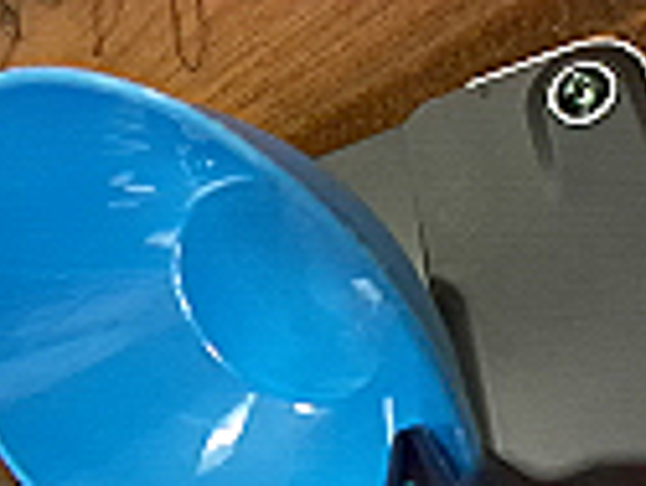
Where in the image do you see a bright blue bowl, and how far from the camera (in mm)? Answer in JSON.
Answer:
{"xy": [188, 286], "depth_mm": 190}

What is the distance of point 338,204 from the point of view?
10.3 cm

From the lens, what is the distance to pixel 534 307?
1.322ft

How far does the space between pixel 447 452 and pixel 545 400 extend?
340 millimetres

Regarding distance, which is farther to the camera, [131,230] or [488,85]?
[488,85]

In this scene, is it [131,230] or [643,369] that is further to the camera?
[643,369]

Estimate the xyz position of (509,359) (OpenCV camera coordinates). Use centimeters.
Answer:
(16.8, 10.5, 41.0)

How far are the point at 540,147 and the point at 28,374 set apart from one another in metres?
0.412

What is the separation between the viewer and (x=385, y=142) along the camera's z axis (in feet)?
1.915

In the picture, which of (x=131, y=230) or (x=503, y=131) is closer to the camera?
(x=131, y=230)

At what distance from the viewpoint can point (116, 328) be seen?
0.186 m

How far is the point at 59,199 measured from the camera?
0.164m

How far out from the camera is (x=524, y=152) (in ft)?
1.394

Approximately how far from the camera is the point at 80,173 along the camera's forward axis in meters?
0.157

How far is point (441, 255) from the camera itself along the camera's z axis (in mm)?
456

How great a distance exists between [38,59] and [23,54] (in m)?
0.070

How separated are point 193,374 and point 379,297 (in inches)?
3.48

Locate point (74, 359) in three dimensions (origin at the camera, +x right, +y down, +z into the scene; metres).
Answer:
(-0.092, 0.044, 0.183)
